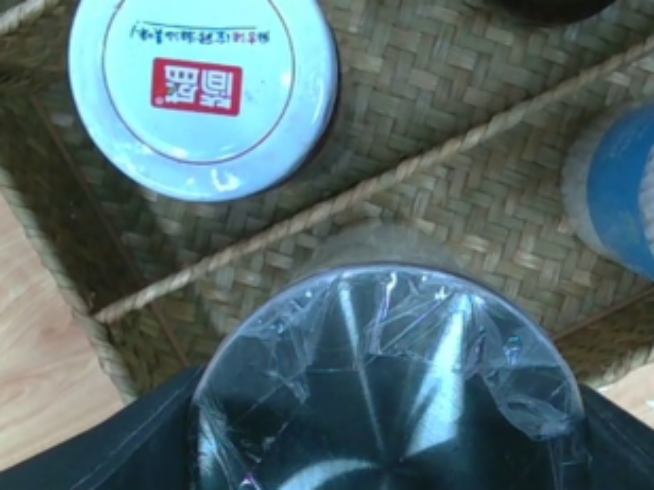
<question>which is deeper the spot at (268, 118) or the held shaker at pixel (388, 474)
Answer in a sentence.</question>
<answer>I'd go with the spot at (268, 118).</answer>
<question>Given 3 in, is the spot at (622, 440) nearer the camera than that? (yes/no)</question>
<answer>no</answer>
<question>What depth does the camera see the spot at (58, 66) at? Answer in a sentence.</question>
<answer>Its depth is about 10.2 in.</answer>
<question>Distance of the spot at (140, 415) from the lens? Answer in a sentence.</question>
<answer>I'd say 4.7 in.</answer>
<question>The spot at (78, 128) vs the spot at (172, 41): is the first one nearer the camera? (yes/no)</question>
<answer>no</answer>
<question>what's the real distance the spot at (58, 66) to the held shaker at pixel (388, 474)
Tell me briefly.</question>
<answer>7.9 in</answer>
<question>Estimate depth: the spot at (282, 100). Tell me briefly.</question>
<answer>About 6.7 in.</answer>
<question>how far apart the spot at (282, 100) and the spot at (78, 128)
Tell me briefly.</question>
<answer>roughly 5.1 in</answer>
